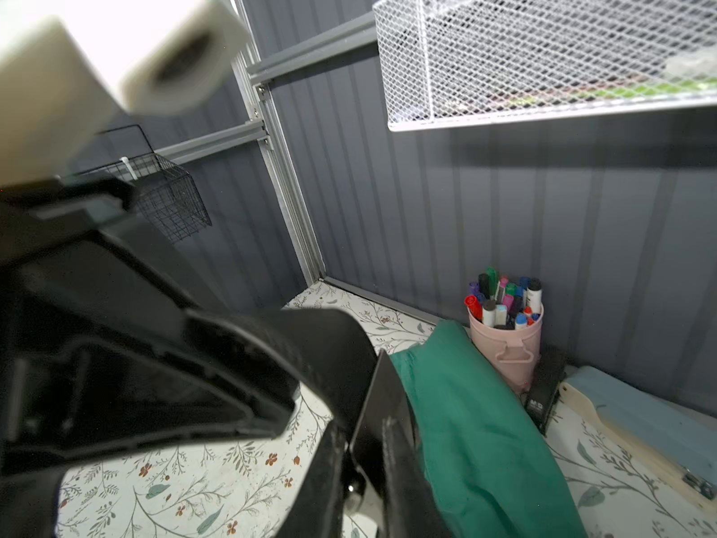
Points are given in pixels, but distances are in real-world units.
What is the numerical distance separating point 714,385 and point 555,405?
0.168 metres

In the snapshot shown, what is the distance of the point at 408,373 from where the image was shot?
0.476 metres

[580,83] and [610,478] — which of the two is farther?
[610,478]

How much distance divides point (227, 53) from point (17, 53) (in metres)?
0.037

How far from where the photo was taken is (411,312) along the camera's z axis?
24.10 inches

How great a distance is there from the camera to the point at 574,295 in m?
0.402

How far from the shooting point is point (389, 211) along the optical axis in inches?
22.46

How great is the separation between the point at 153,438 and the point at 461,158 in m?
0.436

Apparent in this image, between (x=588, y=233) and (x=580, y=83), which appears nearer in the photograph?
(x=580, y=83)

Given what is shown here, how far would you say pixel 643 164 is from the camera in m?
0.293

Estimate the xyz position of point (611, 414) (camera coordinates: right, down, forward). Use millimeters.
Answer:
(289, 154, 336)

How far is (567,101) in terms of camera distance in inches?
8.43

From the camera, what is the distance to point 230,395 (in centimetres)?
9.7

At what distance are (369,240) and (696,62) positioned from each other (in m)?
0.518

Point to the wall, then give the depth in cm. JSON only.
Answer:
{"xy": [602, 186], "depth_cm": 32.6}

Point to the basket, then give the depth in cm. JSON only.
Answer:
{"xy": [555, 55], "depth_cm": 21.4}

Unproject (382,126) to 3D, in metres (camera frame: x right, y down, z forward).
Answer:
(0.039, -0.219, 0.493)

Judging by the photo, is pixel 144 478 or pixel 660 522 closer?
pixel 660 522

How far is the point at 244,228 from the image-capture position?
69.3cm
